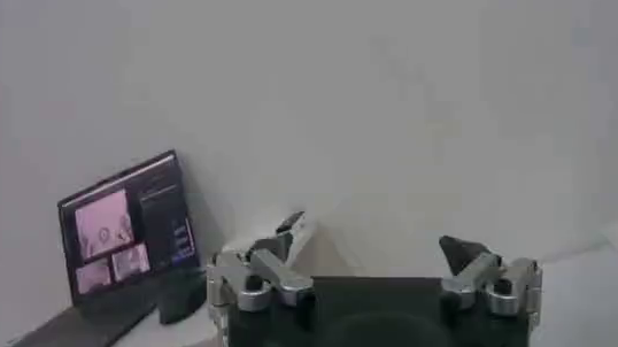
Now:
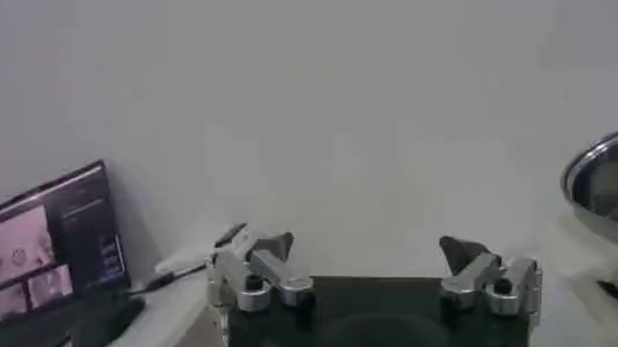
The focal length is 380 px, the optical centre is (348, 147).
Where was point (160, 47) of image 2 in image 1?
[227, 45]
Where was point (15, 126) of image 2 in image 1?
[101, 118]
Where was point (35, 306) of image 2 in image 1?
[117, 279]
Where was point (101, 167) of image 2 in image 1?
[173, 156]
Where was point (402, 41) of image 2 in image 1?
[461, 36]
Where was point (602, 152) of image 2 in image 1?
out of view
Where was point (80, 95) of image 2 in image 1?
[156, 90]
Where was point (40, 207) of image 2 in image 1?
[122, 191]
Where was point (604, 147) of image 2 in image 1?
out of view
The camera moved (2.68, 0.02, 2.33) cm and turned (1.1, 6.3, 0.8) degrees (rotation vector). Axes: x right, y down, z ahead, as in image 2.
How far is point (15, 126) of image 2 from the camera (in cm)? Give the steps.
In image 1: (101, 118)
Lens distortion: small
Corrected for the turn = (101, 118) rotated by (-1.1, -6.3, -0.8) degrees = (37, 127)
Parallax in x = 37 - 15 = 22 px
Pixels from centre = 37 - 348 = -311 px
Depth = (focal length × move right - pixels from centre × move ahead) / parallax = (380 × 2.68 - (-311) × 2.33) / 22 = (1018.4 - (-724.63)) / 22 = 1743.03 / 22 = 79.2 cm
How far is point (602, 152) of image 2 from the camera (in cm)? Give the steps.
In image 1: out of view, so can't triangulate
Depth ≈ 39.3 cm
